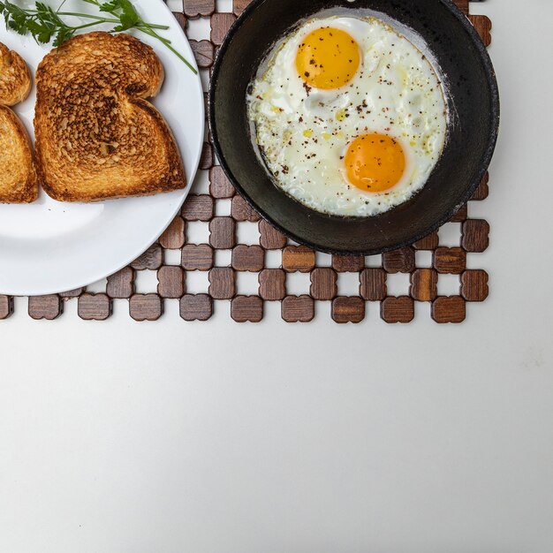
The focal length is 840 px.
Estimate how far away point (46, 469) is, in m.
0.620
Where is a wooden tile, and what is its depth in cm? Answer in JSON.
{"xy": [348, 309], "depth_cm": 60.9}
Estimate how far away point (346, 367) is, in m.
0.616
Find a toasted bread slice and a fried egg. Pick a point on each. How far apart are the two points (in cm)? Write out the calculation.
Toasted bread slice: pixel (103, 122), depth ≈ 58.4 cm
Fried egg: pixel (348, 117), depth ≈ 56.3 cm
Difference across the image ≈ 16.9 cm
Depth difference = 58.4 − 56.3 = 2.1 cm
Total distance = √(difference across the image² + depth difference²) = √(16.9² + 2.1²) = 17.0 cm
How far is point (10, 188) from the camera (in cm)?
58.8
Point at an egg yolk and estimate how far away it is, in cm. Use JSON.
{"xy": [328, 58], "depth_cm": 55.5}
